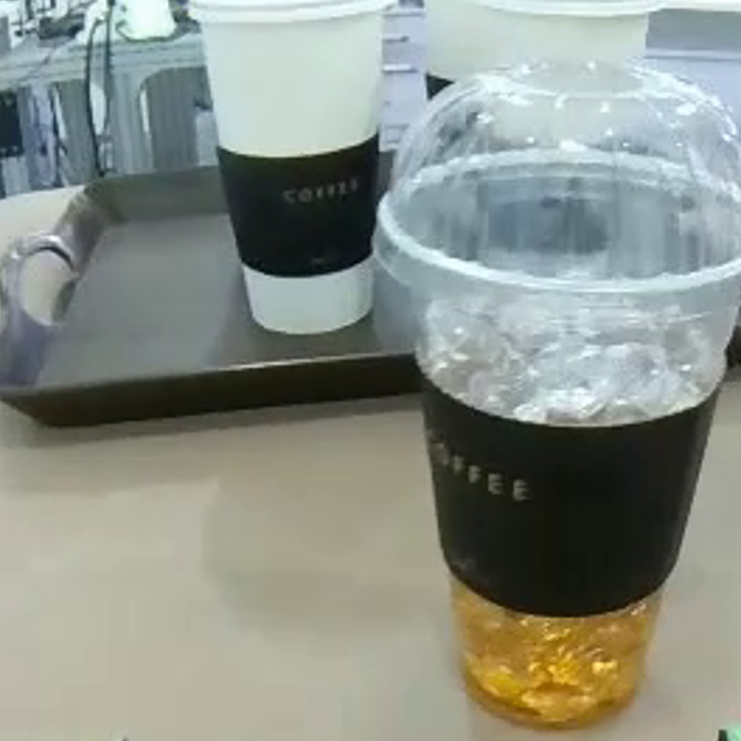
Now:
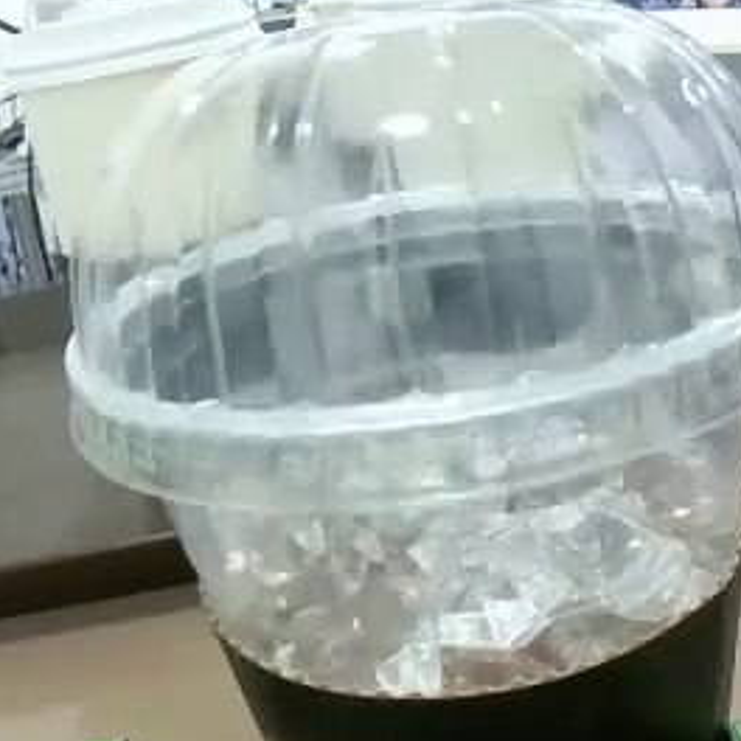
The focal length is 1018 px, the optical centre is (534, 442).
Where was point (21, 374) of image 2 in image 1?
[139, 239]
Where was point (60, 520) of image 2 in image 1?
[187, 353]
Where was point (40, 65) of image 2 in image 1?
[224, 3]
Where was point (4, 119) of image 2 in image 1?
[61, 6]
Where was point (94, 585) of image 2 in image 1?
[224, 398]
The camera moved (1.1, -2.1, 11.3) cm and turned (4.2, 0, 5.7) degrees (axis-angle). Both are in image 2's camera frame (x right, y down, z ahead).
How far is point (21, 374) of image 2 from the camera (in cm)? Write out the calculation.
Same point in image 1: (139, 239)
Lens distortion: too large to triangulate
Depth ≈ 48.0 cm
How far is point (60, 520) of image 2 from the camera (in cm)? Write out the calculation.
Same point in image 1: (187, 353)
Lens distortion: too large to triangulate
Depth ≈ 35.5 cm
